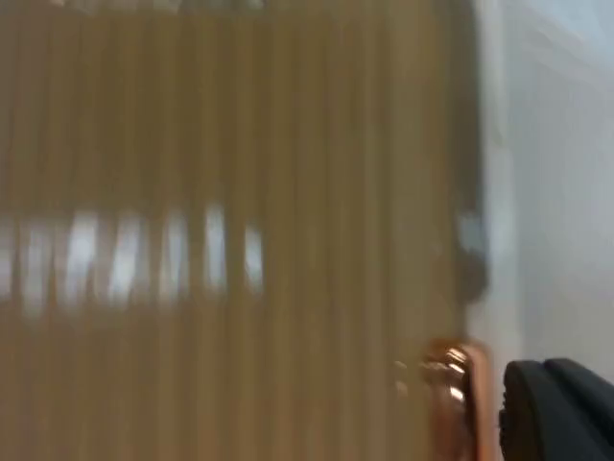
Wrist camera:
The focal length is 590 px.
distance from point (541,148) to point (599,120) in meters?
Answer: ~0.037 m
Can you estimate how far point (560,164) is from point (575,278) in meters?
Answer: Best guess: 0.047 m.
So how far is point (535,121) from point (598,303) in meters?
Answer: Just about 0.076 m.
depth of point (2,112)
Give it in meters.
Answer: The depth is 0.219 m.
What's the depth of point (541,148) in this frame in meters?
Answer: Point (541,148) sits about 0.238 m away.
Depth of point (575,278) from the viewer in meters?
Answer: It's roughly 0.229 m from the lens.
Work out how far point (560,164) is from the camera's viewpoint. Give it in meters.
Answer: I'd say 0.240 m.
